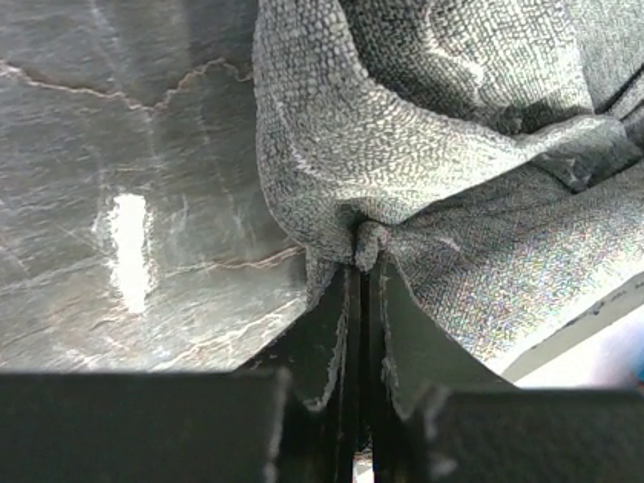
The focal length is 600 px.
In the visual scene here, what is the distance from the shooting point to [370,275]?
0.128 metres

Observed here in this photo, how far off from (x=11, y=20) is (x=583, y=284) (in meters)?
0.153

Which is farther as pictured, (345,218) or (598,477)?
(345,218)

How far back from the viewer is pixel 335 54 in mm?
92

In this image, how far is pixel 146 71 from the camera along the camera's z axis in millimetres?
96

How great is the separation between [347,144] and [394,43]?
0.076 feet

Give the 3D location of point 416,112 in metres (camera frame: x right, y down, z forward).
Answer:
(0.017, -0.023, 0.104)

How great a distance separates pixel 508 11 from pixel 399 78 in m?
0.025

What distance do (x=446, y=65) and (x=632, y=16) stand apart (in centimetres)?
7.9

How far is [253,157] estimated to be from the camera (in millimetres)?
123

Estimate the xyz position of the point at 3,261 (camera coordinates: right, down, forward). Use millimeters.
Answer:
(-55, 3, 109)

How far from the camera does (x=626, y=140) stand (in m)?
0.193

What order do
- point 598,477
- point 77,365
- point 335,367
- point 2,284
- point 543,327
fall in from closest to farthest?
point 598,477 < point 335,367 < point 2,284 < point 77,365 < point 543,327

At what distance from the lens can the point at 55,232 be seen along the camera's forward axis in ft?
0.363

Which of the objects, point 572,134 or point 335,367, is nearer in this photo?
point 335,367

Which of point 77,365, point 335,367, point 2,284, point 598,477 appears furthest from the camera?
point 77,365

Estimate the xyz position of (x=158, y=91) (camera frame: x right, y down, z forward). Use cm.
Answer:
(-2.7, -2.5, 10.0)

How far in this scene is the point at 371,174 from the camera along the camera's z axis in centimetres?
11.2

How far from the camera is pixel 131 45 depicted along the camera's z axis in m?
0.092

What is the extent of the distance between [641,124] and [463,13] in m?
0.123

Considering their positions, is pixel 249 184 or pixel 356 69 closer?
pixel 356 69

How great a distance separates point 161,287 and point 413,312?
6.1cm

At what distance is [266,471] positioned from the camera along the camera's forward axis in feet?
0.110
